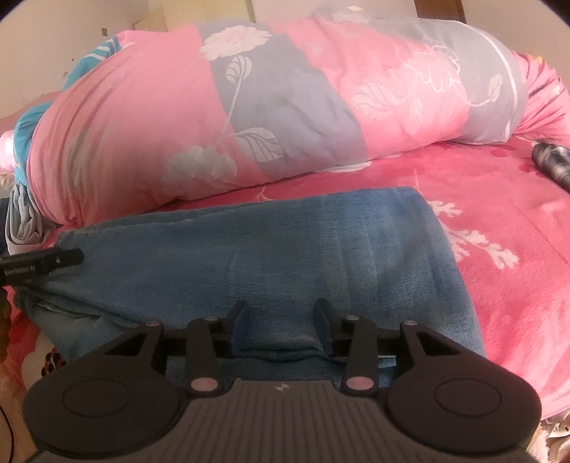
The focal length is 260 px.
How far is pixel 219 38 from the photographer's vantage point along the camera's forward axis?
13.03 inches

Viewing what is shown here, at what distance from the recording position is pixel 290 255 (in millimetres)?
197

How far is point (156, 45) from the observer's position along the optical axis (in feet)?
1.057

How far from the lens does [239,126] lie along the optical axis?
0.296 metres

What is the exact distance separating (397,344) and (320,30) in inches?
20.62

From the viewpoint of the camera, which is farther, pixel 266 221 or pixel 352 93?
pixel 352 93

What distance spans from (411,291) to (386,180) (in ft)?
0.713

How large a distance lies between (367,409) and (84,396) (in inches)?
2.56

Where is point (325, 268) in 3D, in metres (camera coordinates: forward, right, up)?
(0.180, 0.028, -0.016)

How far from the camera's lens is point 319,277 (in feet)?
0.573

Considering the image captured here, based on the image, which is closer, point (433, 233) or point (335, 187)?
point (433, 233)

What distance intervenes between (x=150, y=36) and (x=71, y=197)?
377 mm

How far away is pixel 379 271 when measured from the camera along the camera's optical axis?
16.3 cm

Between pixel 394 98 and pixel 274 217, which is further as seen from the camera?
pixel 394 98

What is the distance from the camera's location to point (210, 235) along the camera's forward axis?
0.777 feet

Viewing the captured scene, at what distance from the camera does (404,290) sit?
0.464 ft

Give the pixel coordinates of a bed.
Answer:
(499, 199)

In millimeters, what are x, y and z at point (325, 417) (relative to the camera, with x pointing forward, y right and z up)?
(46, 8, -36)
